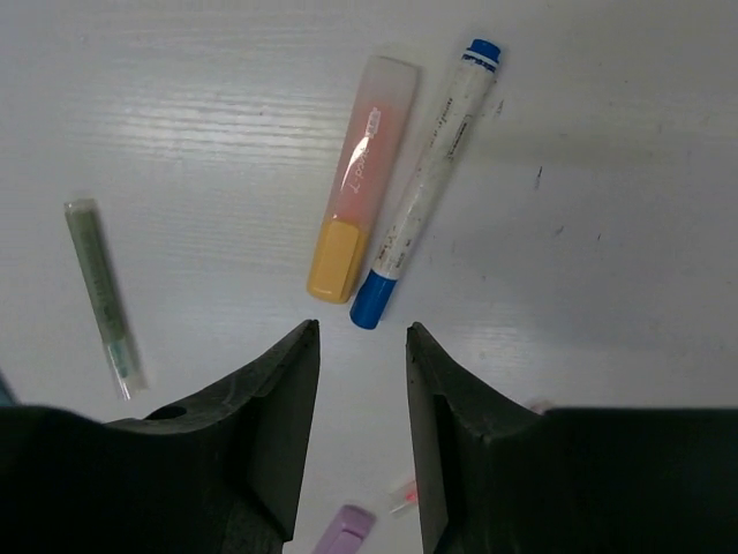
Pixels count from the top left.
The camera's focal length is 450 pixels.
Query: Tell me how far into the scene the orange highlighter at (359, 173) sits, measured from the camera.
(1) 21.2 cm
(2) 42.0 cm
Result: (1)
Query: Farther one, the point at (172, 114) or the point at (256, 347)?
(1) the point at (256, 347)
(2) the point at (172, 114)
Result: (1)
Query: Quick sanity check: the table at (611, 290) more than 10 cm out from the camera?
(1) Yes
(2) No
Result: (1)
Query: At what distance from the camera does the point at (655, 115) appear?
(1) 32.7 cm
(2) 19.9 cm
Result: (2)
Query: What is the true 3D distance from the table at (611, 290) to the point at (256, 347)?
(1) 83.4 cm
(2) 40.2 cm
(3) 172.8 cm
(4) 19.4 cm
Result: (4)
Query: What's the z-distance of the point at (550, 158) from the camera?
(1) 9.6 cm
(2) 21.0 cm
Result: (2)
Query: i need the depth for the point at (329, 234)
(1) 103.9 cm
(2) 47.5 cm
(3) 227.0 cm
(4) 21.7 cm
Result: (4)
